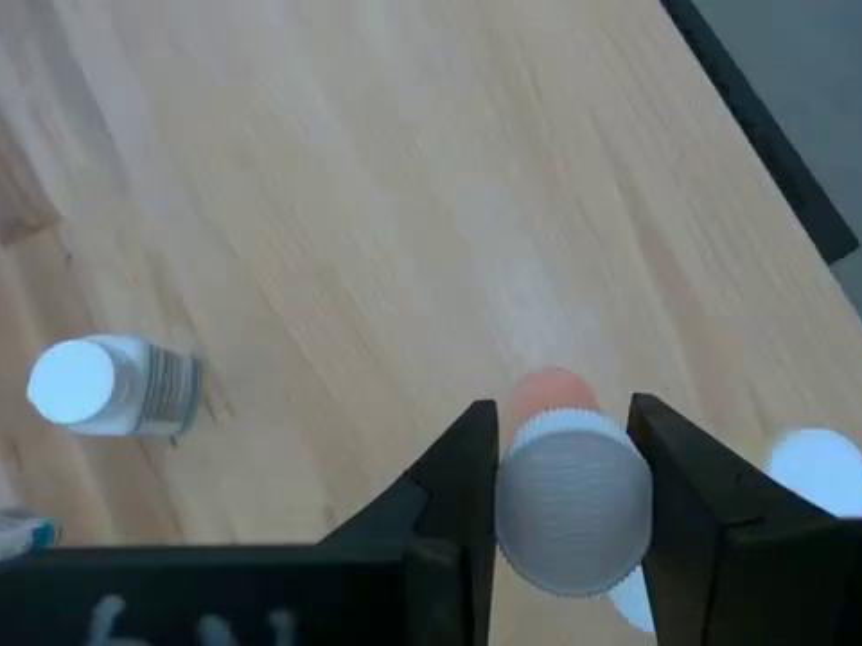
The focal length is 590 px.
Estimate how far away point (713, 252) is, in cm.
21.0
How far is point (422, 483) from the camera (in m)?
0.072
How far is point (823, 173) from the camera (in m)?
1.182
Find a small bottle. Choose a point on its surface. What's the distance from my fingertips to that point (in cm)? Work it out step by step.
Where the fingertips would meet: pixel (551, 429), depth ~ 10.9 cm
Small bottle: pixel (115, 386), depth ~ 26.5 cm
Forward = object depth - fingertip depth = 26.5 - 10.9 = 15.6 cm
Right of the fingertips ~ -18.4 cm
Down from the fingertips ~ 0.8 cm
Total distance = sqrt(forward**2 + right**2 + down**2) = sqrt(15.6**2 + (-18.4)**2 + 0.8**2) = 24.1 cm
